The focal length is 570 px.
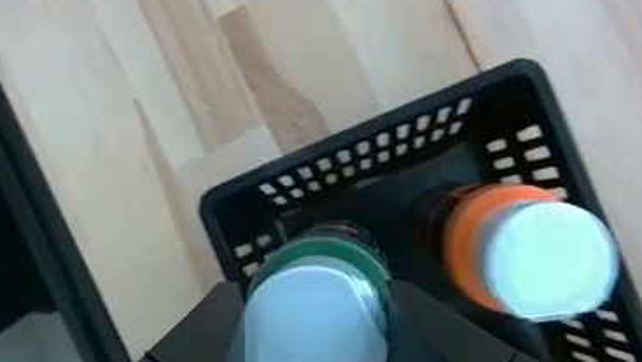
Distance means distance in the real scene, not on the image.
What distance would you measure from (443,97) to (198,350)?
123mm

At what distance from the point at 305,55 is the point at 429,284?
0.104 meters

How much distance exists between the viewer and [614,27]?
227 millimetres

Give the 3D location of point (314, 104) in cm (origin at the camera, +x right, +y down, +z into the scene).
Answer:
(-0.3, -3.1, 23.3)

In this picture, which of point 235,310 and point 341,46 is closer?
point 235,310

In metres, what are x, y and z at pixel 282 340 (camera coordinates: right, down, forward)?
(-0.007, 0.027, 0.095)

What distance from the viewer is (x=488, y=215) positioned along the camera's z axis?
14.1 centimetres

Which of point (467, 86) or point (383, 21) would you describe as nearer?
point (467, 86)

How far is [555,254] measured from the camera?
0.127 m

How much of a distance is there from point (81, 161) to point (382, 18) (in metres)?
0.139

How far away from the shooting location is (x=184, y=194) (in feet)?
0.774

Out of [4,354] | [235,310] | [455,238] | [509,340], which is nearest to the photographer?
[235,310]

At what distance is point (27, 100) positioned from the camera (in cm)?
24.1

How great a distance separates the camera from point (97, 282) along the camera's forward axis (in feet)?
0.780

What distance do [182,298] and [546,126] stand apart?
0.502 ft

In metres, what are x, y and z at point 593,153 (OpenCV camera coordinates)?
(0.103, -0.010, 0.227)

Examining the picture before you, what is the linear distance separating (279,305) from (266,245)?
125mm

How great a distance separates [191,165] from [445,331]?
17.2cm

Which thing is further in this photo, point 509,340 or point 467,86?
point 509,340

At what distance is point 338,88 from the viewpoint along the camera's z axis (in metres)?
0.233

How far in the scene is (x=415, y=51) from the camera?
231 millimetres

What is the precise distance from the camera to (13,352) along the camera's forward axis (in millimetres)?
1074

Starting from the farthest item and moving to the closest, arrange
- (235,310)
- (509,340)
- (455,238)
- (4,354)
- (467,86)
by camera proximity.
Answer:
(4,354), (509,340), (467,86), (455,238), (235,310)
